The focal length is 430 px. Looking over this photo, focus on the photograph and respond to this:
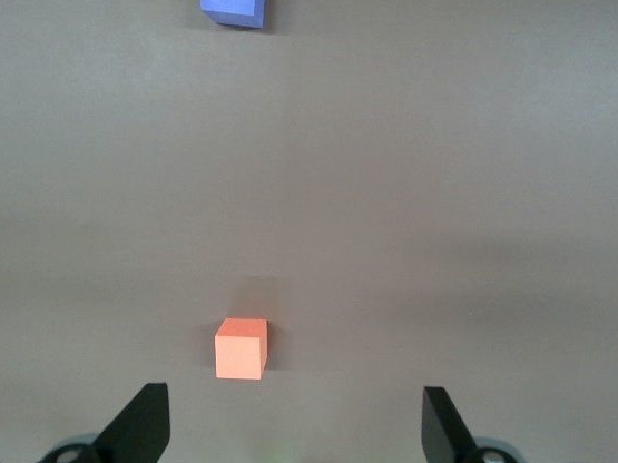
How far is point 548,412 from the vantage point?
641 millimetres

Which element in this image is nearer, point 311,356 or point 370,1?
point 370,1

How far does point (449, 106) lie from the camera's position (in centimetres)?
54.7

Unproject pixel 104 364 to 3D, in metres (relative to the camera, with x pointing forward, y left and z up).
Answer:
(0.658, 0.309, -0.201)

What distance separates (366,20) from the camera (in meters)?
0.530

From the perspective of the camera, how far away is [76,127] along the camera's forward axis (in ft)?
1.897

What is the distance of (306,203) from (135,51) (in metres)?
0.289

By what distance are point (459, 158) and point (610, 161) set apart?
20.2cm

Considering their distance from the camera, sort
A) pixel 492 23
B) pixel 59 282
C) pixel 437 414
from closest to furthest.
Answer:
1. pixel 437 414
2. pixel 492 23
3. pixel 59 282

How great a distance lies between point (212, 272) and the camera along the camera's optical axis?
2.020 ft

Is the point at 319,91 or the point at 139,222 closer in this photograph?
the point at 319,91

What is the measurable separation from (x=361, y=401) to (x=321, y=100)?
0.444m

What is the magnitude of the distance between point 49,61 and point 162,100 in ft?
0.485

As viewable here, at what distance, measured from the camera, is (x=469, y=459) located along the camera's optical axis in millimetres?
104

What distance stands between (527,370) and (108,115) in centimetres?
69.2

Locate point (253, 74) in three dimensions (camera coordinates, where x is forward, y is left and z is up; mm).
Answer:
(552, 70, 200)

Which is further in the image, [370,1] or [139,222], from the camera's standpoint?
[139,222]

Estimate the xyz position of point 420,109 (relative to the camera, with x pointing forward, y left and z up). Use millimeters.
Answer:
(550, -144, 157)

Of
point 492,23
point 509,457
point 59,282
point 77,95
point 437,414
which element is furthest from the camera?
point 59,282

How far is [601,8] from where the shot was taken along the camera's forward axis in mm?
511

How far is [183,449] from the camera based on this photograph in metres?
0.688

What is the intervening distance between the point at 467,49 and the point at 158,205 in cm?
45.1

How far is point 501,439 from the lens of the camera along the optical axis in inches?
25.82
